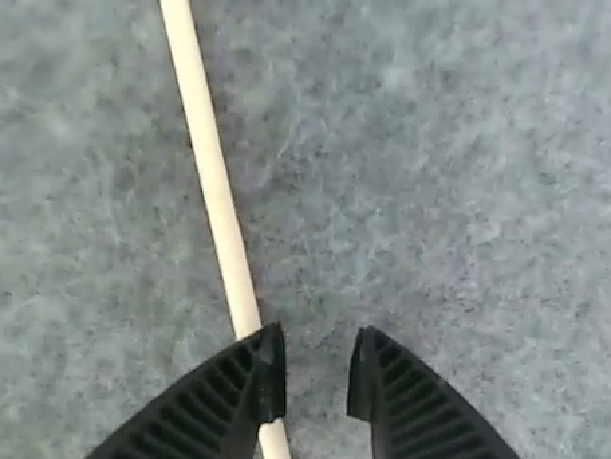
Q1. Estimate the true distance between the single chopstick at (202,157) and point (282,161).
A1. 1.8 cm

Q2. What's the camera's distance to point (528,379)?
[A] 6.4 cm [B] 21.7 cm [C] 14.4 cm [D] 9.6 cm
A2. [C] 14.4 cm

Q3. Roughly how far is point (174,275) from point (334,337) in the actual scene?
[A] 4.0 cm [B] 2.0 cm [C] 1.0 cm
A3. [A] 4.0 cm

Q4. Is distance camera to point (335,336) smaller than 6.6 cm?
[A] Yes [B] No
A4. [B] No

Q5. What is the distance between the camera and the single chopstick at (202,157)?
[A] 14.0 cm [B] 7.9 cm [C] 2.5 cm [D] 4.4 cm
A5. [A] 14.0 cm

